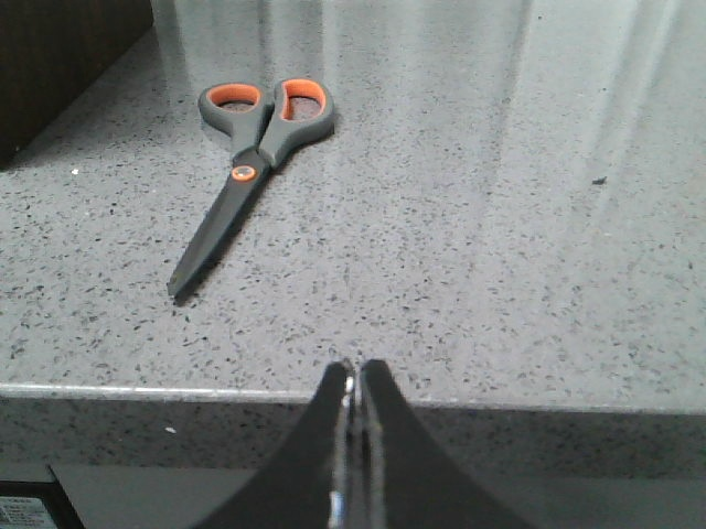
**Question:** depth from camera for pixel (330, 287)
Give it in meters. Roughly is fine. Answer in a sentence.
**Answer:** Pixel (330, 287) has a depth from the camera of 0.20 m.

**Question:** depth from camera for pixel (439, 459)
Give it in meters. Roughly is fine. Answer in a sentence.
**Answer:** Pixel (439, 459) has a depth from the camera of 0.08 m.

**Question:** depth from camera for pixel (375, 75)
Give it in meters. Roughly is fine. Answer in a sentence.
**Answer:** Pixel (375, 75) has a depth from the camera of 0.39 m.

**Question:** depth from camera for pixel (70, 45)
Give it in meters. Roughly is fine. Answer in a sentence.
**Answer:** Pixel (70, 45) has a depth from the camera of 0.32 m.

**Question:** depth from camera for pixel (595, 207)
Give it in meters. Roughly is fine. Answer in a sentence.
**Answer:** Pixel (595, 207) has a depth from the camera of 0.25 m.

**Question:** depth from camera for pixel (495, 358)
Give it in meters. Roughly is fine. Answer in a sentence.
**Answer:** Pixel (495, 358) has a depth from the camera of 0.18 m.

